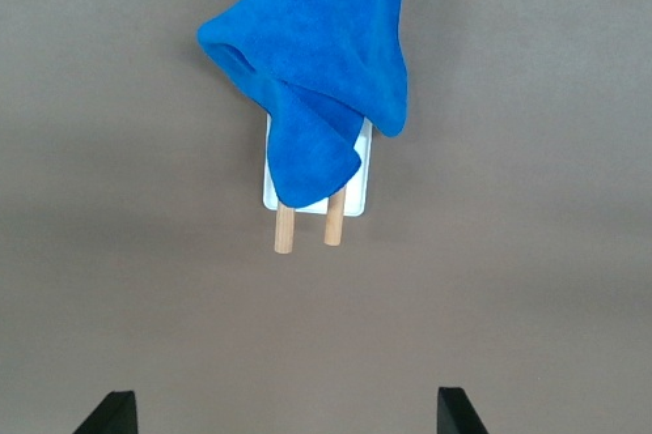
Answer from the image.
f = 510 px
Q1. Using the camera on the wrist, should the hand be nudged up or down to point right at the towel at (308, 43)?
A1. up

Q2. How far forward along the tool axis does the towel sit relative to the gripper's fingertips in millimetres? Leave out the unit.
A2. 207

